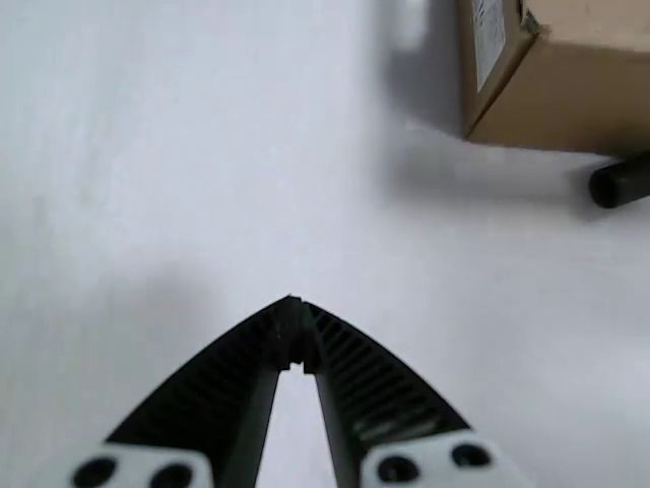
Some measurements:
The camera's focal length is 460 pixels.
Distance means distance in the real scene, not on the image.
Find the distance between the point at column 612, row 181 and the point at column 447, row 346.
About 0.101 meters.

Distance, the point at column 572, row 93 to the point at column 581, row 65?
About 0.015 meters.

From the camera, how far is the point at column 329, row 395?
About 0.096 meters.

